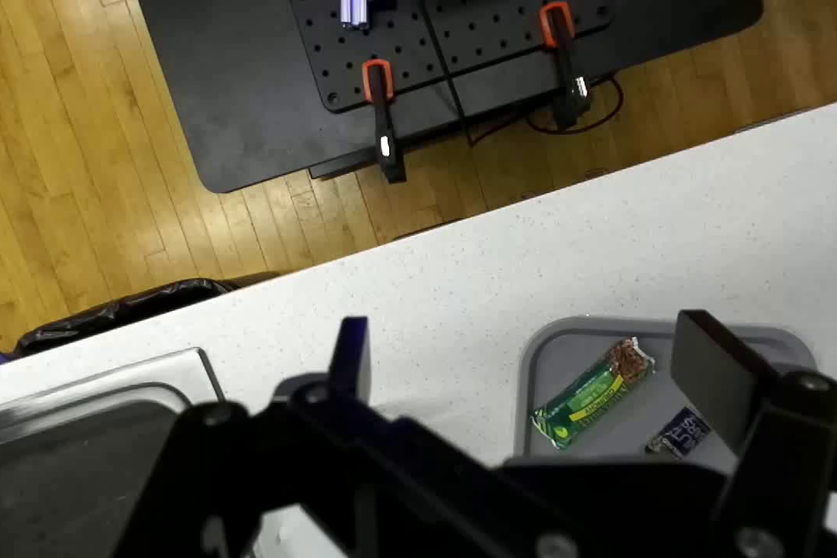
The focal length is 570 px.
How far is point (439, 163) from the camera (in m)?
1.460
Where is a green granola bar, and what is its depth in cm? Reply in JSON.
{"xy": [567, 415], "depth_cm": 57.2}
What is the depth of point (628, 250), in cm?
58.2
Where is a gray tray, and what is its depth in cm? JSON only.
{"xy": [574, 339], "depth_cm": 59.0}
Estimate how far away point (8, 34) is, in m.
1.427
